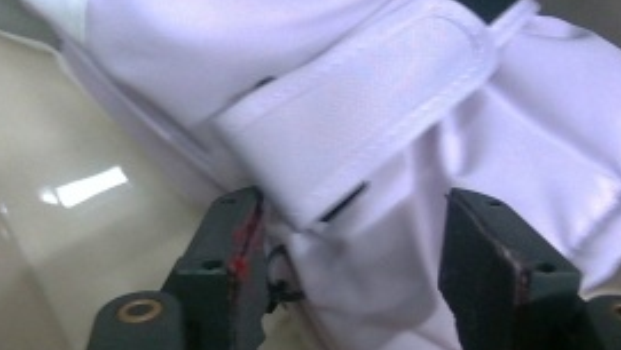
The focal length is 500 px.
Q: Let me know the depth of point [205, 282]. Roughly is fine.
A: ~3 in.
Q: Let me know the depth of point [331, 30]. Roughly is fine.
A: ~4 in.
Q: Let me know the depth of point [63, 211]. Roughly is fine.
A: ~6 in.
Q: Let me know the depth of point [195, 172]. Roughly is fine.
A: ~5 in.
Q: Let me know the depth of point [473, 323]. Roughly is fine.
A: ~3 in.
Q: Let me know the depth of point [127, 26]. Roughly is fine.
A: ~4 in.
